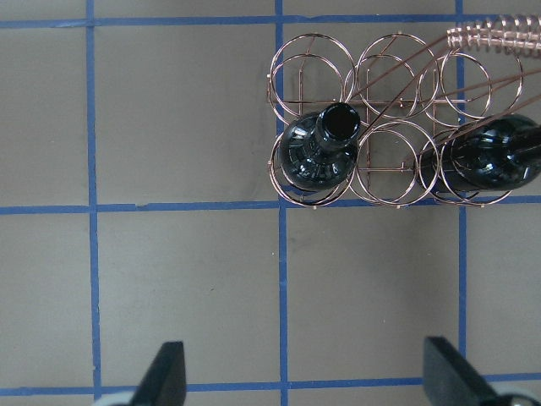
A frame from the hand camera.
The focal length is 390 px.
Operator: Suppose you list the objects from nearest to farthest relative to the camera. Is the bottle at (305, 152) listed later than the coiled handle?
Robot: Yes.
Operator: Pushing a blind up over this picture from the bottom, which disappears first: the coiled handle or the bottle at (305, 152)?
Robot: The bottle.
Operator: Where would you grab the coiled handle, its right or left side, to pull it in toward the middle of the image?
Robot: Left.
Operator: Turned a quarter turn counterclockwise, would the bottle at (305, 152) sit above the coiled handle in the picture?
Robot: No.
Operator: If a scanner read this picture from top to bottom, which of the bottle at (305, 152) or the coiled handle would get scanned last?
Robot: The bottle.
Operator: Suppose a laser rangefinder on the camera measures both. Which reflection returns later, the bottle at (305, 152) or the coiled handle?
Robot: The bottle.
